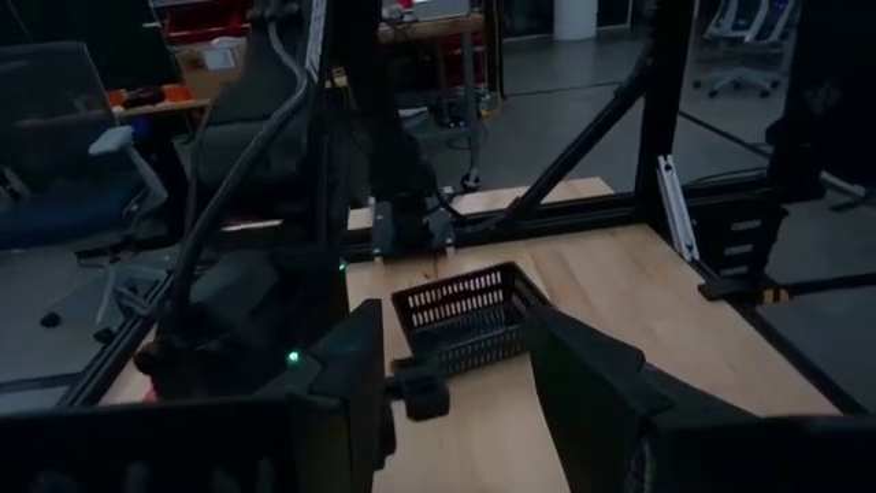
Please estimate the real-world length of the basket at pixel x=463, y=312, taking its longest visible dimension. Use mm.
I'd say 166 mm.

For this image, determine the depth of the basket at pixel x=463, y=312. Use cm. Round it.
I'd estimate 54 cm.

